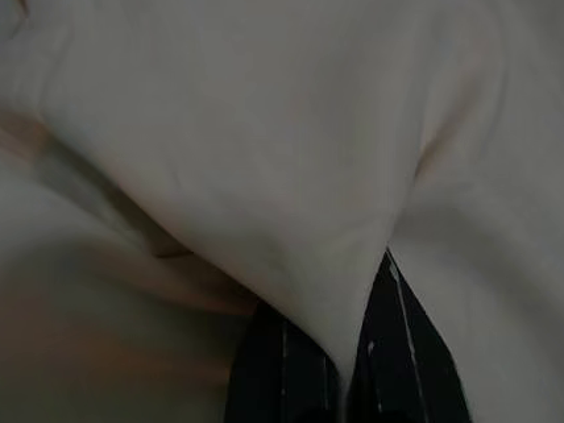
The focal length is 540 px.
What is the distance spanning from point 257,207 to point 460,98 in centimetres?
6.3

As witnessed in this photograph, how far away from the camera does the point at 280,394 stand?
0.068 metres

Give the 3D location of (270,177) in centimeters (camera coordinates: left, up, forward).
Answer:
(0.2, 0.5, 8.5)

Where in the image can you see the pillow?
[261,110]

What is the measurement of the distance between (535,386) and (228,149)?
66mm

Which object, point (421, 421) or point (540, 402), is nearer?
point (421, 421)

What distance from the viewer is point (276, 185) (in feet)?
0.275

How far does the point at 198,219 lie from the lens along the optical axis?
8.2 centimetres

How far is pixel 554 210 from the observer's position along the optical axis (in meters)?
0.111

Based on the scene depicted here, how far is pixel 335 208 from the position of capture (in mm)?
80

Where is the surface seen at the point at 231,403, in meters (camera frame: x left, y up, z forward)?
(0.006, -0.024, 0.068)

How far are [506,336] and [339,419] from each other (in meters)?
0.044

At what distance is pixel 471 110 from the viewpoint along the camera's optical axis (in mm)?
119

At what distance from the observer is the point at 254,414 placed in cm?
6.7

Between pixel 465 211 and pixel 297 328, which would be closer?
pixel 297 328

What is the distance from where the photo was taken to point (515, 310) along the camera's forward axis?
100 millimetres
